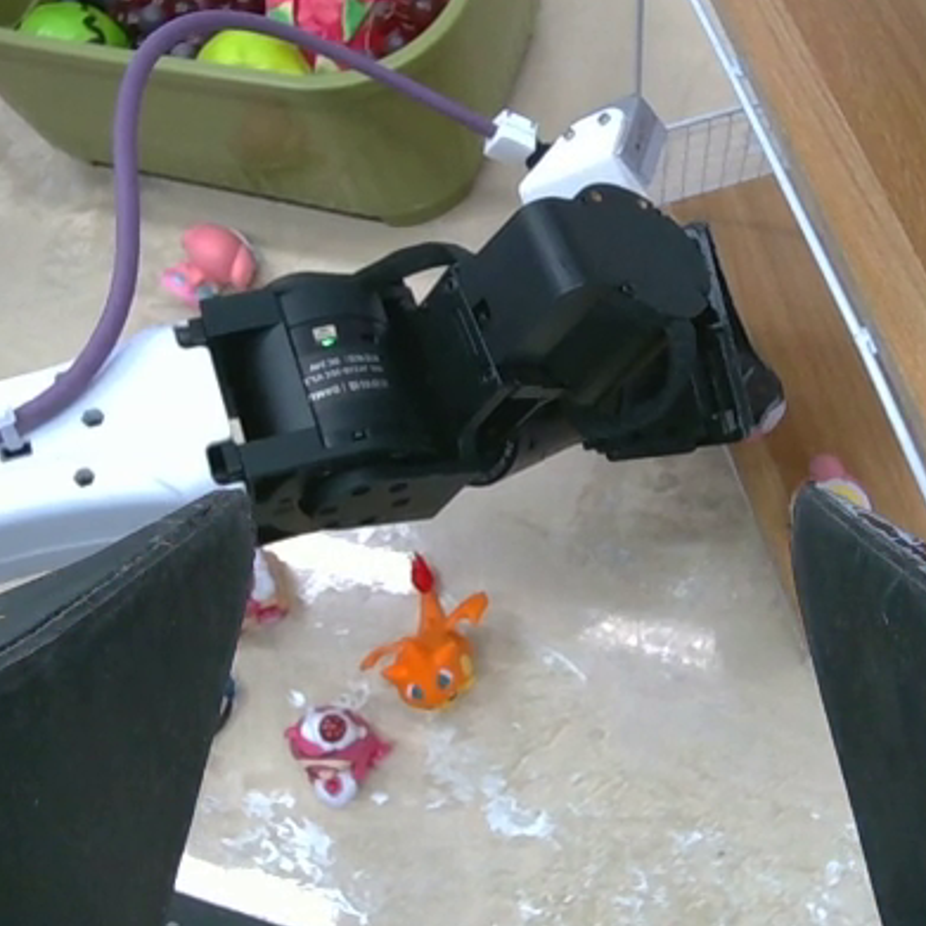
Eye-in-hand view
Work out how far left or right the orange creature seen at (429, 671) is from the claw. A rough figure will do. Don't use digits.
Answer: Left: five centimetres.
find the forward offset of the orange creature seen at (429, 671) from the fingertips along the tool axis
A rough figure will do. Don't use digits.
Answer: Eleven centimetres.
